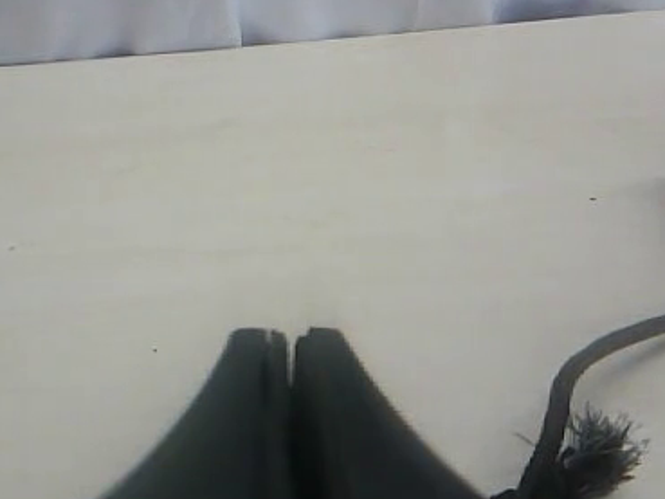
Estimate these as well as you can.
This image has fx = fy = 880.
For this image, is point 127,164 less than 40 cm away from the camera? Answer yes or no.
no
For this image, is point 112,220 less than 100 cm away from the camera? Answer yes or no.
yes
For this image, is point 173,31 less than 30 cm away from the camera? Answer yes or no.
no
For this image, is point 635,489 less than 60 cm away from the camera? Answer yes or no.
yes
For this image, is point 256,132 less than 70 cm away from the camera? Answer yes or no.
yes
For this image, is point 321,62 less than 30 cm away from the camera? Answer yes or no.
no
